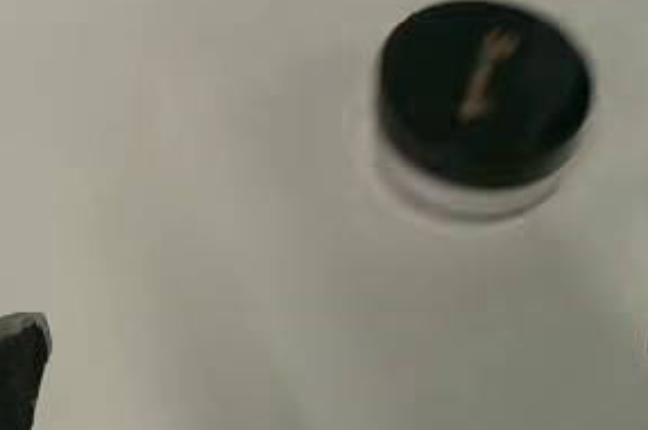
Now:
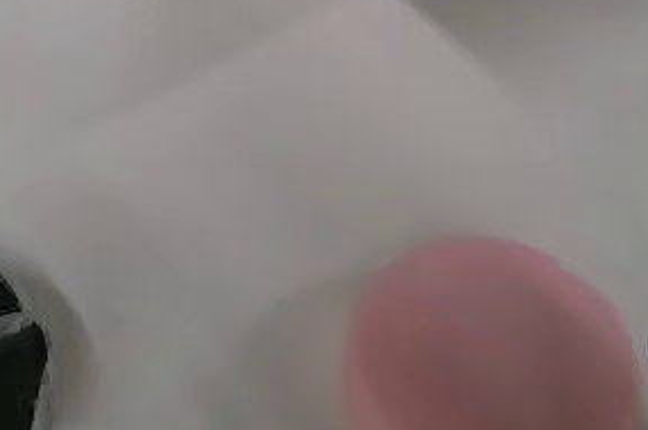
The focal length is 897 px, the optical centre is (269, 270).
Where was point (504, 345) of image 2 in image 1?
out of view
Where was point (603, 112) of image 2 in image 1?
out of view
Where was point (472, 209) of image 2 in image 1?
out of view
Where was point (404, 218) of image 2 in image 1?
out of view
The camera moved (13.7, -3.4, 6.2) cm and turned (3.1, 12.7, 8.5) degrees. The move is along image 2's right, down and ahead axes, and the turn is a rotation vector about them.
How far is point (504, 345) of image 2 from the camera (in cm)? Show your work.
Match in image 1: out of view, so can't triangulate
Estimated depth ~ 16.5 cm
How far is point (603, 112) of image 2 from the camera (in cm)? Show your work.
Match in image 1: out of view, so can't triangulate
Estimated depth ~ 21.6 cm
